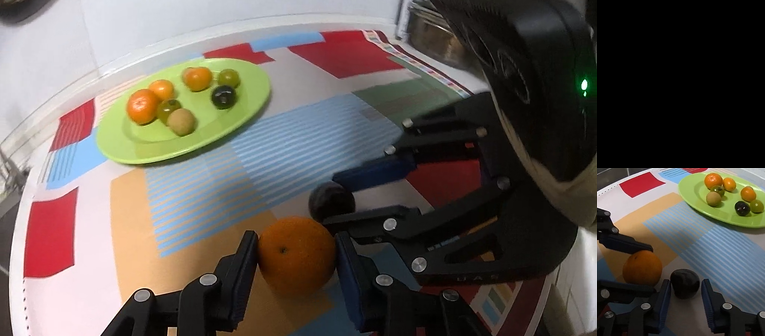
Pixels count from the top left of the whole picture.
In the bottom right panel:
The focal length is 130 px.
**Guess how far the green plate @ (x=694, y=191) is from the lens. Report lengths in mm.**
236

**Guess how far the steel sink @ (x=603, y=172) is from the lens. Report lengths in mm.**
467

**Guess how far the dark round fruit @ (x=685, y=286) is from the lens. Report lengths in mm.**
108

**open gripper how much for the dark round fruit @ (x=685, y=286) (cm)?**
2.6

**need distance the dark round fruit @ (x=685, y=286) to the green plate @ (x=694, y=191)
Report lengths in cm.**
20.0

